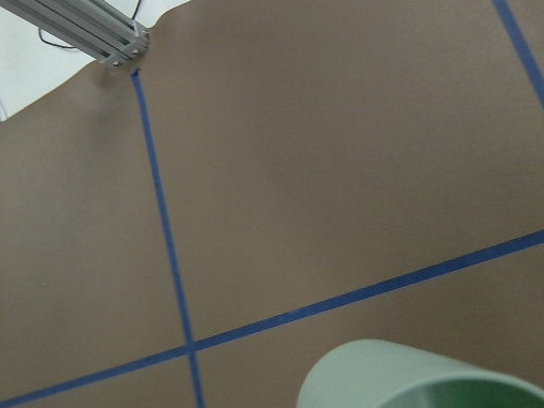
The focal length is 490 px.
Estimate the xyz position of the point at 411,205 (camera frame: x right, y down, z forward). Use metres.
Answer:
(0.126, 0.001, 0.448)

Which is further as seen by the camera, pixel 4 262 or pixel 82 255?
pixel 4 262

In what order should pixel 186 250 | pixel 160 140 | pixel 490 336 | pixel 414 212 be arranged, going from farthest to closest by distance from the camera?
pixel 160 140
pixel 186 250
pixel 414 212
pixel 490 336

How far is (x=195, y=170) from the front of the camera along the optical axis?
546 mm

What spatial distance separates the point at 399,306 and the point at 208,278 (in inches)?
7.71

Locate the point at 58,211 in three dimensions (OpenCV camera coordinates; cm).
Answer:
(-26.9, 0.9, 61.8)

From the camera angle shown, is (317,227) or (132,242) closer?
(317,227)

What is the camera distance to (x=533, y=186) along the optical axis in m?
0.412

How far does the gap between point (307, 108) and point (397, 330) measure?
231mm

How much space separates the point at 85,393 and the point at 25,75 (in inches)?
22.74

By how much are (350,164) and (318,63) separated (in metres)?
0.115

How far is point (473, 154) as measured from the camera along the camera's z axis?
43.4 centimetres

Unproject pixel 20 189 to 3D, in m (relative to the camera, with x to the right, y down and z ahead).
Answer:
(-0.335, -0.020, 0.652)

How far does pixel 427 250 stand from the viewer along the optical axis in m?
0.437

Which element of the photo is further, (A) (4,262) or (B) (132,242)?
(A) (4,262)

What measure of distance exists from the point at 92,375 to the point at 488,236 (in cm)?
43.8

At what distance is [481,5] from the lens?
0.452m

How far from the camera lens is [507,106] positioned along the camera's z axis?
43.0 cm

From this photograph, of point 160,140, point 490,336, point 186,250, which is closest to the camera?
point 490,336

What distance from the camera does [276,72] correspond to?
526mm

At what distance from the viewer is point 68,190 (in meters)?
0.618

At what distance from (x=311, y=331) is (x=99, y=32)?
0.416 m

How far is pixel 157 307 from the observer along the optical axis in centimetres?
53.6
